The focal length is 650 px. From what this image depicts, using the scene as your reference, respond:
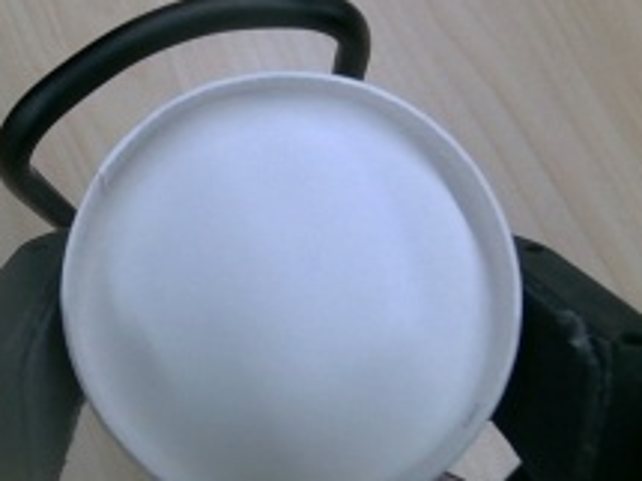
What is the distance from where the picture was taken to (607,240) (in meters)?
0.237

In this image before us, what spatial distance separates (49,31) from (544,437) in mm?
222

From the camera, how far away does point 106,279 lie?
0.250 feet

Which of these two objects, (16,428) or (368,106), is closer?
(16,428)

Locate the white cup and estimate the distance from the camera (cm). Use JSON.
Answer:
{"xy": [291, 303], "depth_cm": 7.9}

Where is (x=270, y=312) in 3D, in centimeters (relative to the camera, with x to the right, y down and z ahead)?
(-0.6, 0.9, 7.8)

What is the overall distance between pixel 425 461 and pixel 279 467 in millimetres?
17

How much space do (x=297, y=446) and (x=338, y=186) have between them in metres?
0.032

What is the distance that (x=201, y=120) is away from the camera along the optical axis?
0.080m

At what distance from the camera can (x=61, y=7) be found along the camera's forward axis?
0.767 feet

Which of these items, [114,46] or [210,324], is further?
[114,46]

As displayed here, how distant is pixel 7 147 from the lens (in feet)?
0.326

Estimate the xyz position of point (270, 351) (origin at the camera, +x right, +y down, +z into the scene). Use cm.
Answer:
(-0.6, 1.3, 7.7)

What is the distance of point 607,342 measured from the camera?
7.5 cm

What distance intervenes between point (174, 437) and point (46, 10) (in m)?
0.212

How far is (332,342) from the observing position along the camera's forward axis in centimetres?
7.9

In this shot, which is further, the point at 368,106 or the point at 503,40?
the point at 503,40

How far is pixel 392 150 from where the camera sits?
0.275ft
